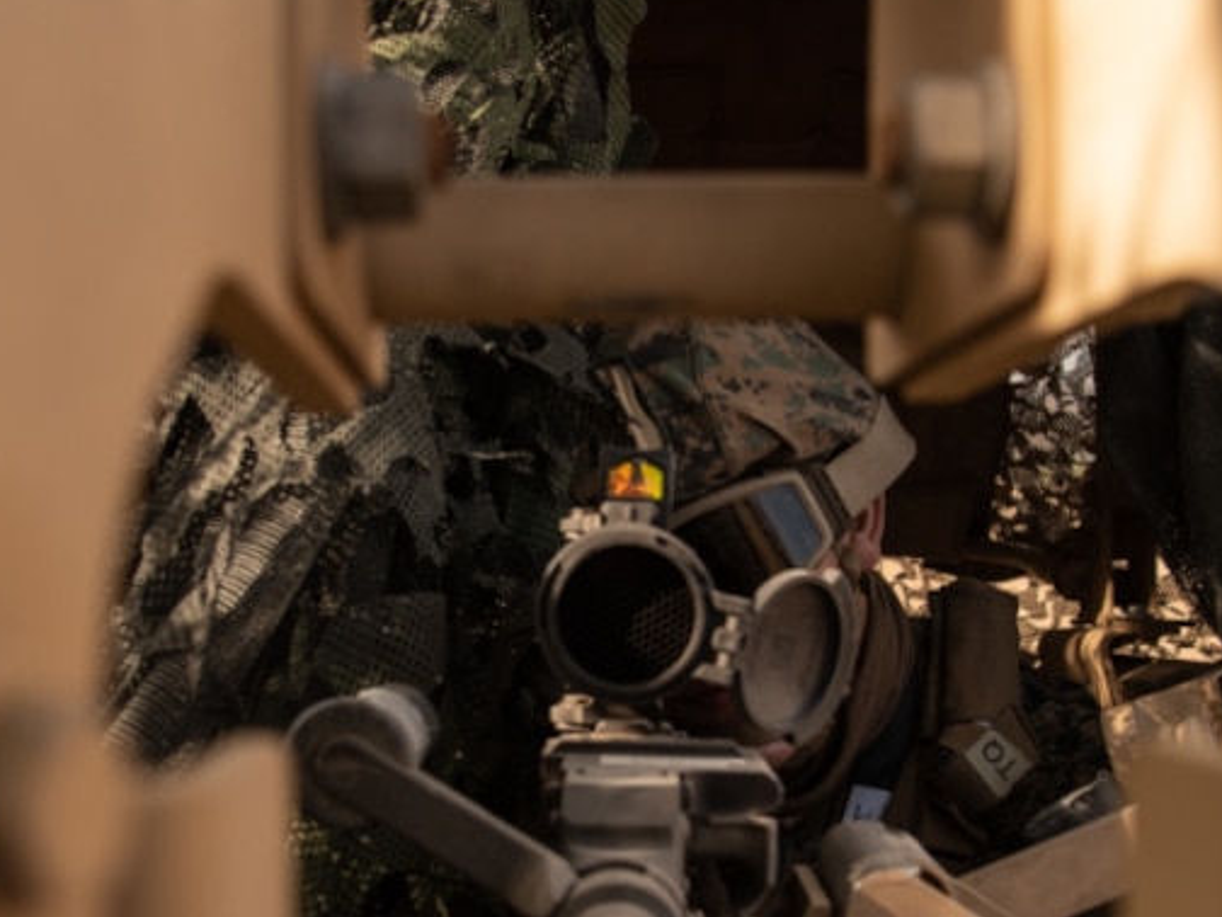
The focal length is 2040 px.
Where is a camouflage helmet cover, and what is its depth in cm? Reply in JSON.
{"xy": [755, 401], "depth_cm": 97.6}
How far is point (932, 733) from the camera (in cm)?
106.5
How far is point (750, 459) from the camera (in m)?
0.97
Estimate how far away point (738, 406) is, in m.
0.97
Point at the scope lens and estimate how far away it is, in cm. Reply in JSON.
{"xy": [626, 617], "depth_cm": 63.0}
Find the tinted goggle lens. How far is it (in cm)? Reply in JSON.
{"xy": [757, 532], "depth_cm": 95.8}
